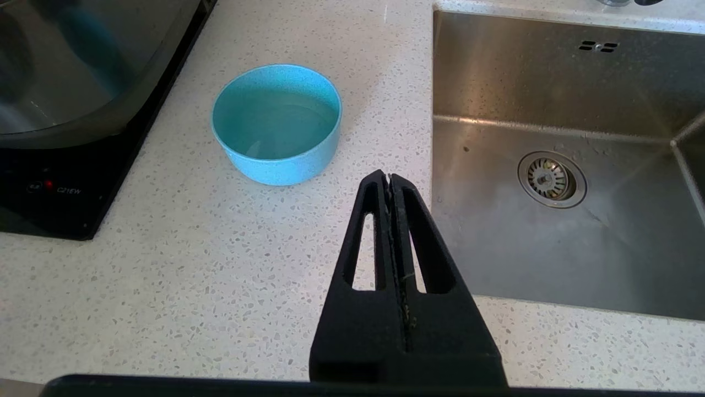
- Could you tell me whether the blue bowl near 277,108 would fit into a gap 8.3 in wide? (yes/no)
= Yes.
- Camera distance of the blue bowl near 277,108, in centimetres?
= 35.0
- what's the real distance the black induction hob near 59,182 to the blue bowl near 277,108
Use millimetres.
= 206
